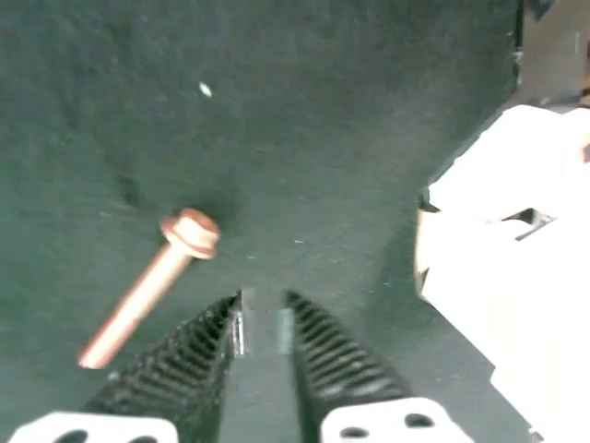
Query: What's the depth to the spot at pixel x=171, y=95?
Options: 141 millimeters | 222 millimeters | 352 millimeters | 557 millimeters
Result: 141 millimeters
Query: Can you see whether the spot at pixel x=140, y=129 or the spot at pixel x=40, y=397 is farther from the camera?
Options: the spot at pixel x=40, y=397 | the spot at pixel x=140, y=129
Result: the spot at pixel x=40, y=397
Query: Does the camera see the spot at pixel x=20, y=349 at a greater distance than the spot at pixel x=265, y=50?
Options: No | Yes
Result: Yes
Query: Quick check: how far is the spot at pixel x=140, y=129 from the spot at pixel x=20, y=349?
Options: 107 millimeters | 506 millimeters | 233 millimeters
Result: 107 millimeters
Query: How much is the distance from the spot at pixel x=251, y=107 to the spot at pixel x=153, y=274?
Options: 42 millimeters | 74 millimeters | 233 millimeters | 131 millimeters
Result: 74 millimeters
